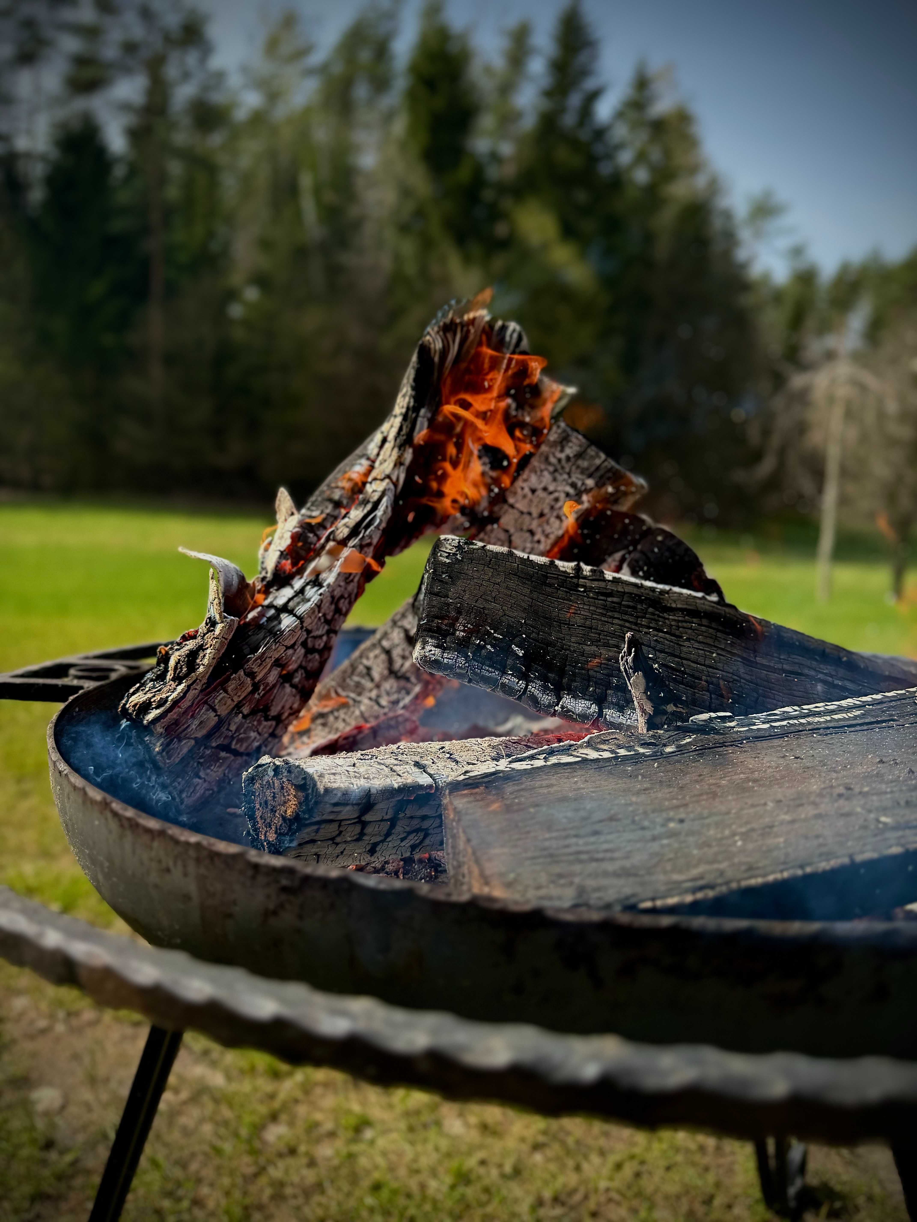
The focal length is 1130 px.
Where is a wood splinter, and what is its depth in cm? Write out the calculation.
Position in the image: (649, 689)
Edges: (624, 638), (668, 727)
Size in pixels = sqrt((668 - 624)^2 + (727 - 638)^2) = 99 px
Real size ≈ 4.7 cm
Depth = focal length * real size / size in pixels = 1130 * 4.7 / 99 = 53.6 cm
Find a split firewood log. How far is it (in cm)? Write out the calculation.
Position in the image: (343, 549)
Edges: (163, 761), (522, 332)
Size in pixels = sqrt((522 - 163)^2 + (761 - 332)^2) = 559 px
Real size ≈ 30.0 cm
Depth = focal length * real size / size in pixels = 1130 * 30.0 / 559 = 60.6 cm
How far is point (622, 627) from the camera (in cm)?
54.4
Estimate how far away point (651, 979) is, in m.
0.377
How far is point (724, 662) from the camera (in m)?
0.540
